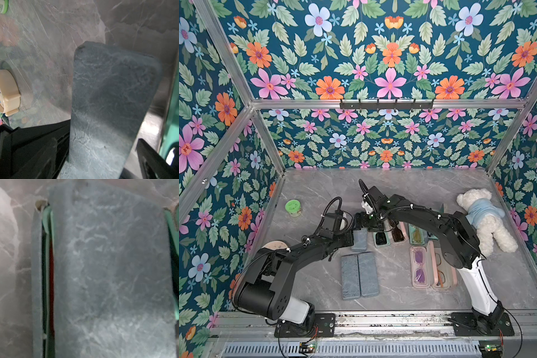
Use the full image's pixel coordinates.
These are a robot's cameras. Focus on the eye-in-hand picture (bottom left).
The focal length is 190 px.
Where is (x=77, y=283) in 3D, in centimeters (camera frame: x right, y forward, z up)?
(-0.5, 7.9, -0.6)

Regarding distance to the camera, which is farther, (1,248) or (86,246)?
(1,248)

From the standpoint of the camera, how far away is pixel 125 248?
0.09 m

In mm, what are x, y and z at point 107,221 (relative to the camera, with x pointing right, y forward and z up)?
(7, 92, 19)

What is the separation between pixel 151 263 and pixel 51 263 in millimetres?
47

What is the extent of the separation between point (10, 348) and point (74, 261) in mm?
66

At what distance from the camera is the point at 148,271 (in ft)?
0.32

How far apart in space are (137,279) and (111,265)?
15 millimetres

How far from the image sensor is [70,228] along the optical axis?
0.09m

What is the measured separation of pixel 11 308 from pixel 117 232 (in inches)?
2.83

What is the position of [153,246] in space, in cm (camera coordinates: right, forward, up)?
(2.9, 10.1, 0.9)

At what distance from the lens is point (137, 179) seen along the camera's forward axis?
20.4 centimetres

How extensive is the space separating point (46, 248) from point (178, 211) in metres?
0.13

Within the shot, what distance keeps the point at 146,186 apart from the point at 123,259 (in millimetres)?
141

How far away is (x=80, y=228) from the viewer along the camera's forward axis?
3.39 inches

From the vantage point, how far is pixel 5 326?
4.03 inches

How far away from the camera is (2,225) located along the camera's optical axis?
0.12 metres

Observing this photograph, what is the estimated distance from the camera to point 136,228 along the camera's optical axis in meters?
0.10

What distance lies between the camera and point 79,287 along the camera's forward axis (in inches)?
3.09
